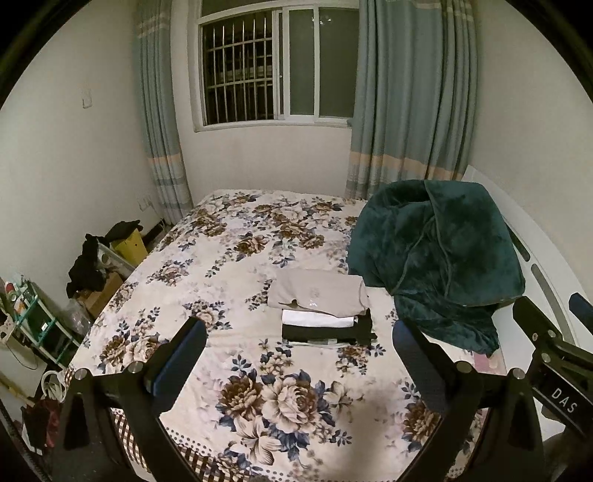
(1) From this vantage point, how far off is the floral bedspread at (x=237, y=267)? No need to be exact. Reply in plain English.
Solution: 1.00 m or so.
